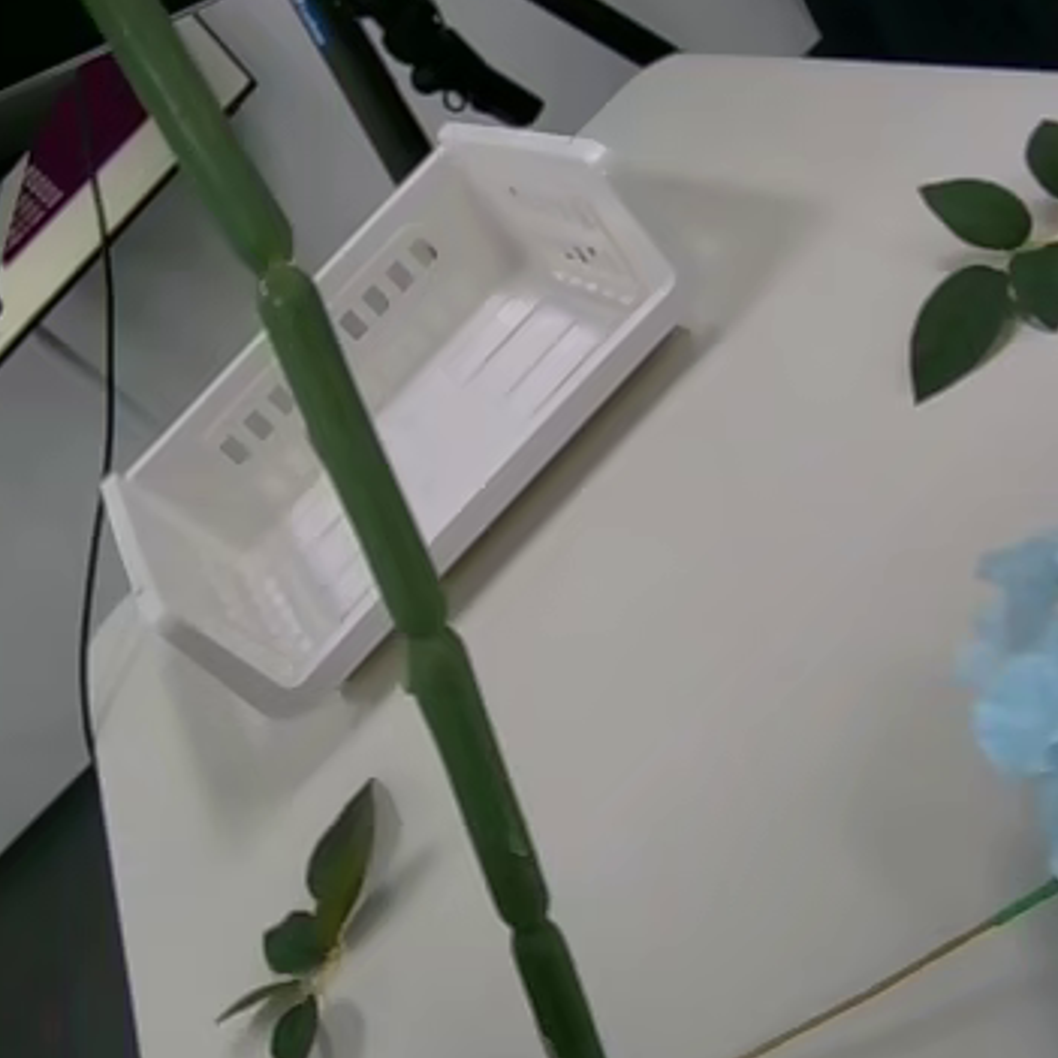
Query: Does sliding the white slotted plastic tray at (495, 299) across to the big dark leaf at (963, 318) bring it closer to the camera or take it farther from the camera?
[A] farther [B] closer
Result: B
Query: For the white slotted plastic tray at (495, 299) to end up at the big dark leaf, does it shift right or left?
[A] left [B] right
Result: B
